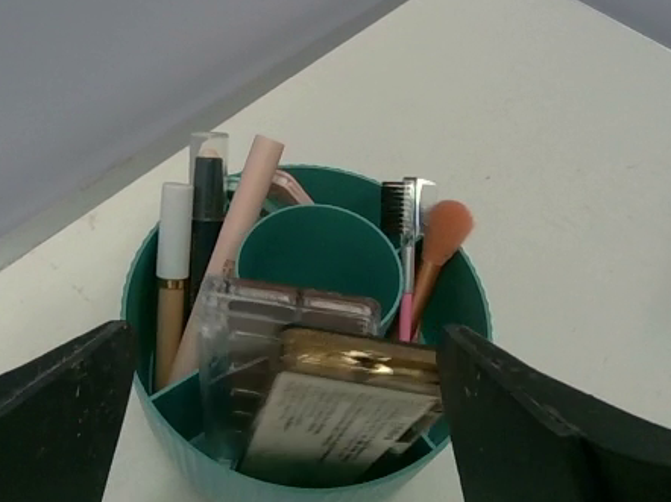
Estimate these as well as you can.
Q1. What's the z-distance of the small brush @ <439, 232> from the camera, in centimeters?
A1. 25.8 cm

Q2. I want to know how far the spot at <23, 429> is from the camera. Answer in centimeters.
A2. 9.1 cm

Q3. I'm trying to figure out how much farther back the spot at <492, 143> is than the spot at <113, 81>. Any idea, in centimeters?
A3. 9.1 cm

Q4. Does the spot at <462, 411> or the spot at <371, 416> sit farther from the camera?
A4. The spot at <371, 416>

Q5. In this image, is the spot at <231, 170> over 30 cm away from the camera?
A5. Yes

